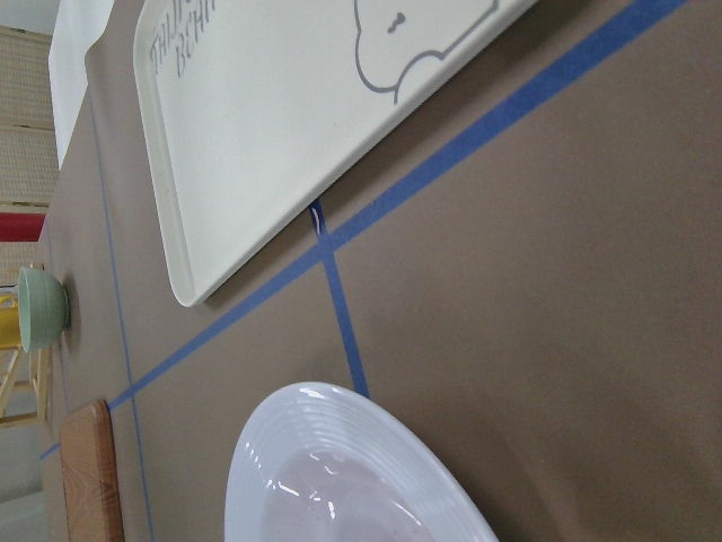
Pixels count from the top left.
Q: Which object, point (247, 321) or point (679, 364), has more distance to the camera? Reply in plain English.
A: Point (247, 321) is more distant.
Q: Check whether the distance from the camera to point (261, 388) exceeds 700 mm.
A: no
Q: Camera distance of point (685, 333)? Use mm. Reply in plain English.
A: About 142 mm.
